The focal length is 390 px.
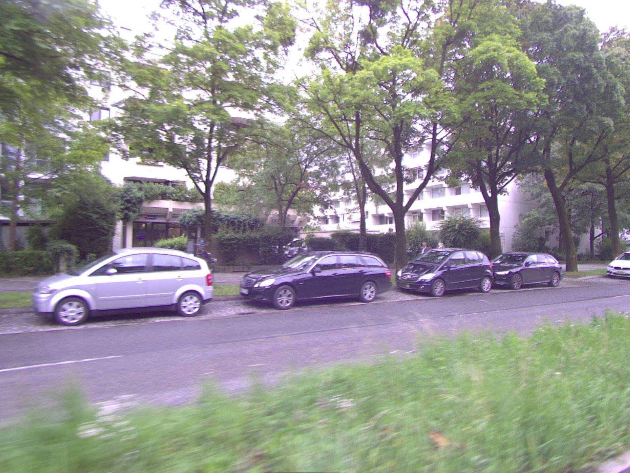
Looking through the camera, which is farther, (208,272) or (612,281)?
(612,281)

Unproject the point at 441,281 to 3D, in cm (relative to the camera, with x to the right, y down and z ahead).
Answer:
(445, 153, 1370)

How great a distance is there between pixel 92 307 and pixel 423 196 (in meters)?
45.3

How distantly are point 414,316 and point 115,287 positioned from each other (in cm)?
657

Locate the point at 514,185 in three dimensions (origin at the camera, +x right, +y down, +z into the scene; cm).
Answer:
(2100, -513, 4148)

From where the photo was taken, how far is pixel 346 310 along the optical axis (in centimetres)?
943

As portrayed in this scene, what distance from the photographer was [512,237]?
1547 inches

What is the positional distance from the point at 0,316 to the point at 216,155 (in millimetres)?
7382

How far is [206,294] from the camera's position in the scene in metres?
9.42

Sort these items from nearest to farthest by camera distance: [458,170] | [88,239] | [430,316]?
[430,316]
[88,239]
[458,170]

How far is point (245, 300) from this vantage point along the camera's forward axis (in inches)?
432

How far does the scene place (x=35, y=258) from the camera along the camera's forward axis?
50.8 ft

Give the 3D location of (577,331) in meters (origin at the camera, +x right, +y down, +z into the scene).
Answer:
(3.44, 1.19, 5.15)

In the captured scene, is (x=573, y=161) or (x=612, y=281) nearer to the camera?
(x=612, y=281)

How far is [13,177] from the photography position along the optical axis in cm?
1621

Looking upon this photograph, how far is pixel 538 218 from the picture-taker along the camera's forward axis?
122 ft

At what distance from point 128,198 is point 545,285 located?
76.7 feet

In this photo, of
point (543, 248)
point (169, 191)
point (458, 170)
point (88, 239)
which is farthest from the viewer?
point (543, 248)

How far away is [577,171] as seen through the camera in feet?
84.5

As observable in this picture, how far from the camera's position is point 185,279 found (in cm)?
907

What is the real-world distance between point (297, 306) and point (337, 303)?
125 centimetres

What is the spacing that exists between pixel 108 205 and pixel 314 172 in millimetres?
10708
